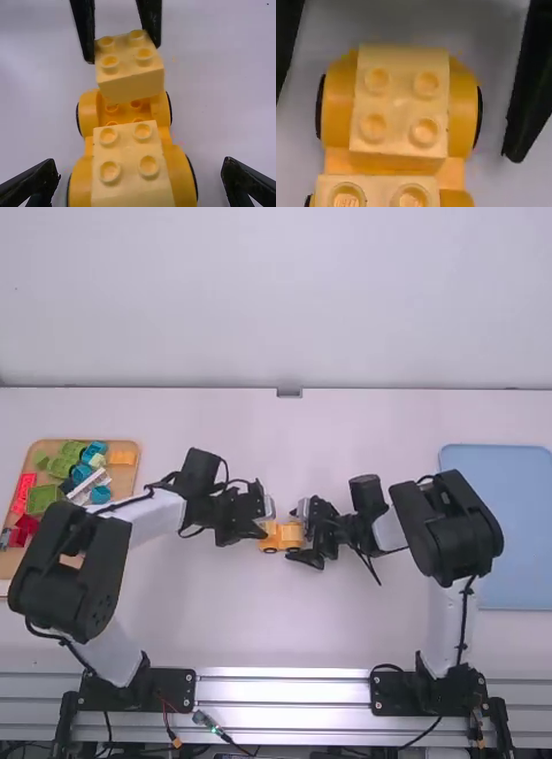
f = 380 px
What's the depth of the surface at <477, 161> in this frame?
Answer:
16.6 cm
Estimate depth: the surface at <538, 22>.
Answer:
14.9 cm
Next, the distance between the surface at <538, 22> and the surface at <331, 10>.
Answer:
9.4 cm
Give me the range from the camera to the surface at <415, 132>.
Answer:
12.3 cm
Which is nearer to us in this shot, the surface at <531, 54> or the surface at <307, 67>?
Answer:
The surface at <531, 54>
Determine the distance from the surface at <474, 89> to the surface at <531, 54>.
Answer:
2.6 cm
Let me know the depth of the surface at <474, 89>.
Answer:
13.9 cm
